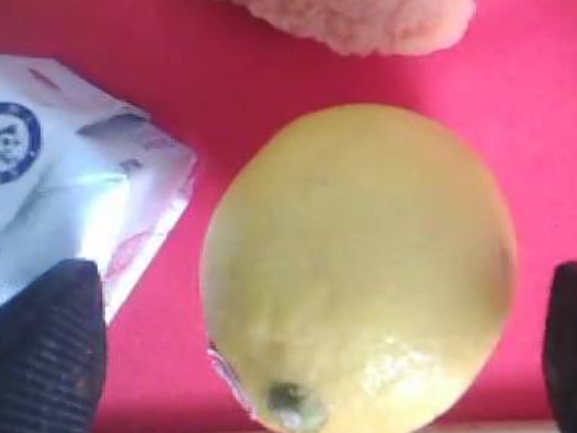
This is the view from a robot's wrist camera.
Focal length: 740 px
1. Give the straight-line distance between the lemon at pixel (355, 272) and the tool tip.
Around 0.5 inches to the lemon at pixel (355, 272).
